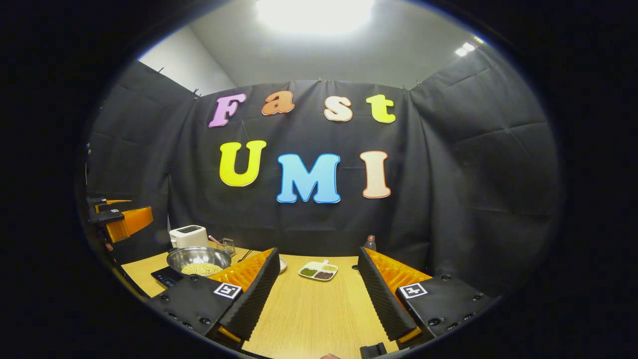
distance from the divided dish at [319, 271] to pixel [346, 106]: 1108 mm
